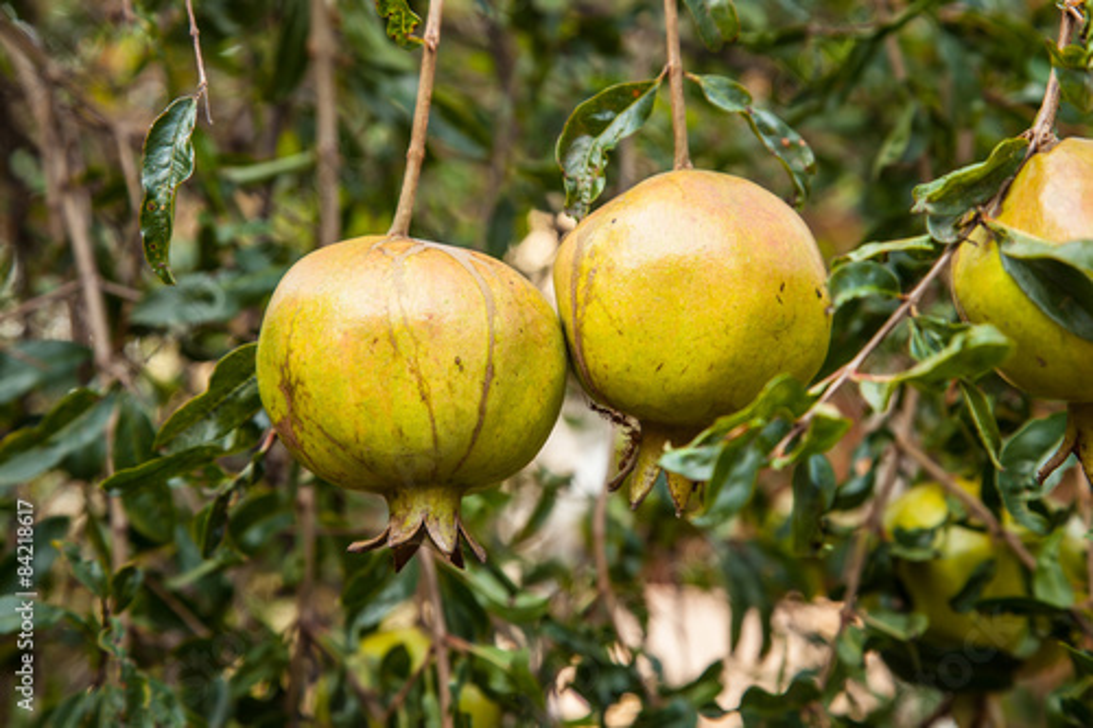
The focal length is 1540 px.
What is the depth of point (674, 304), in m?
0.437
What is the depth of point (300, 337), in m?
0.440
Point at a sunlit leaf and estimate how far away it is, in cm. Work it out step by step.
Position in the image: (165, 180)
Edges: (156, 274), (178, 99)
Size in pixels = sqrt((178 - 156)^2 + (274 - 99)^2) = 176 px
Physical size ≈ 5.3 cm
Depth = focal length * physical size / size in pixels = 1540 * 5.3 / 176 = 46.4 cm
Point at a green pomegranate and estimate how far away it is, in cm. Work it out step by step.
Position in the image: (689, 307)
Edges: (632, 503), (759, 189)
Size in pixels = sqrt((759 - 632)^2 + (503 - 189)^2) = 339 px
Physical size ≈ 9.8 cm
Depth = focal length * physical size / size in pixels = 1540 * 9.8 / 339 = 44.5 cm
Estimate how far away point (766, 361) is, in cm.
44.3
